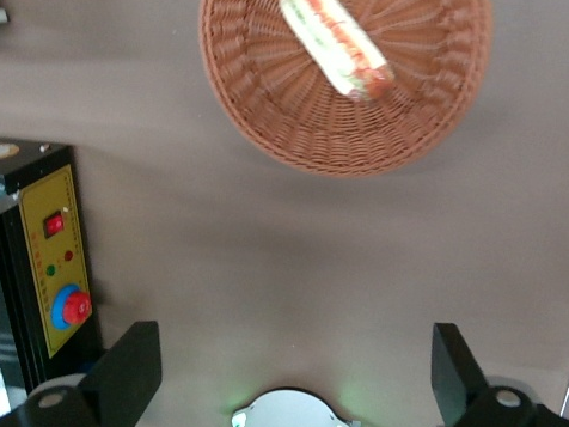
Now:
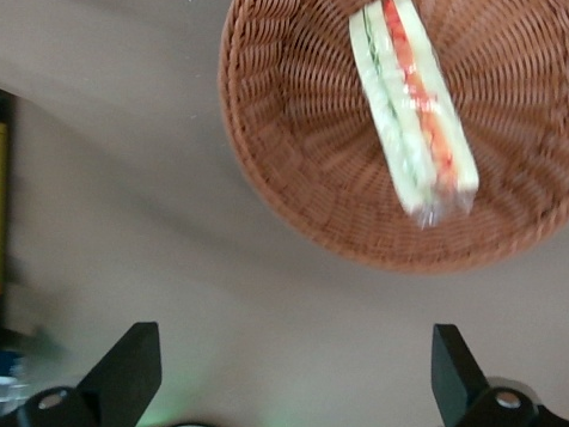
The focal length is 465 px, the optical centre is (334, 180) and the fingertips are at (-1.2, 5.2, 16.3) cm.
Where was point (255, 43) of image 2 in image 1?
[223, 39]
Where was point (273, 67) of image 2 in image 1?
[242, 55]
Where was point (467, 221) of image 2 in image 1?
[415, 119]
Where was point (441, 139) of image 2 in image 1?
[352, 42]
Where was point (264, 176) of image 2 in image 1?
[258, 131]
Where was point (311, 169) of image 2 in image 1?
[292, 121]
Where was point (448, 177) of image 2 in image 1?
[364, 64]
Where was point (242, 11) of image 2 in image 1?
[207, 18]
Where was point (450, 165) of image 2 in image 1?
[361, 56]
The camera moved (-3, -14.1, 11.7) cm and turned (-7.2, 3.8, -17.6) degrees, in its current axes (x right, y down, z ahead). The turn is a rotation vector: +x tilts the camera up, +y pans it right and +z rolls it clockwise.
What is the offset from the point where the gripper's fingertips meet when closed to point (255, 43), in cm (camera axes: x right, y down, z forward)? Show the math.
In image 1: (223, 39)
Lens distortion: small
With the camera's turn undone = (223, 39) rotated by (7.2, -3.8, 17.6) degrees = (244, -64)
Shift in y = -64 - 43 = -107 px
Pixels from centre = -64 - 180 = -244 px
Depth = (focal length * move down - pixels from centre * move ahead) / shift = (465 * (-14.1) - (-244) * 11.7) / (-107) = (-6556.5 - (-2854.8)) / (-107) = -3701.7 / (-107) = 34.6 cm
Right of the camera = (x - centre x) * depth / focal length = (255 - 334) * 34.6 / 465 = -5.9 cm
Down from the camera = (y - centre y) * depth / focal length = (43 - 180) * 34.6 / 465 = -10.2 cm
Offset = (right, down, depth) - fingertips = (-5.9, -10.2, 34.6) - (-1.2, 5.2, 16.3) = (-4.7, -15.4, 18.3) cm
Would closing now pinch that exact spot? no
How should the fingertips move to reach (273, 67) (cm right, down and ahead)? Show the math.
In image 1: (242, 55)
Lens distortion: small
With the camera's turn undone = (242, 55) rotated by (7.2, -3.8, 17.6) degrees = (259, -40)
Shift in y = -40 - 67 = -107 px
Pixels from centre = -40 - 180 = -220 px
Depth = (focal length * move down - pixels from centre * move ahead) / shift = (465 * (-14.1) - (-220) * 11.7) / (-107) = (-6556.5 - (-2574)) / (-107) = -3982.5 / (-107) = 37.2 cm
Right of the camera = (x - centre x) * depth / focal length = (273 - 334) * 37.2 / 465 = -4.9 cm
Down from the camera = (y - centre y) * depth / focal length = (67 - 180) * 37.2 / 465 = -9.0 cm
Offset = (right, down, depth) - fingertips = (-4.9, -9.0, 37.2) - (-1.2, 5.2, 16.3) = (-3.7, -14.2, 20.9) cm
Would closing now pinch that exact spot? no
